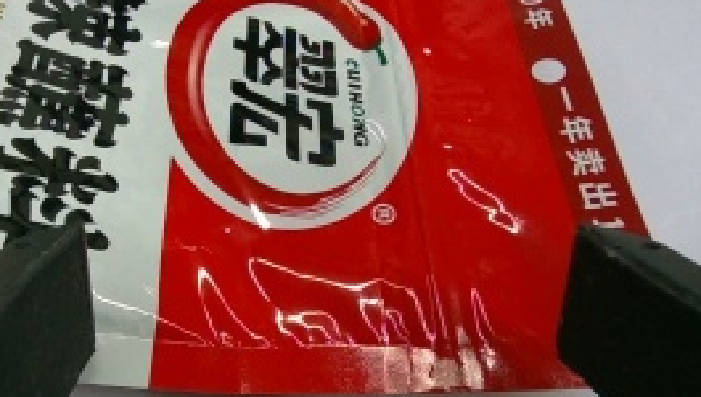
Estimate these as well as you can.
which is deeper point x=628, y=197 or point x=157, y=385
Point x=628, y=197.
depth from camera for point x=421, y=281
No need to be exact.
12 centimetres.
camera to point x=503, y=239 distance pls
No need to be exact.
13 centimetres.
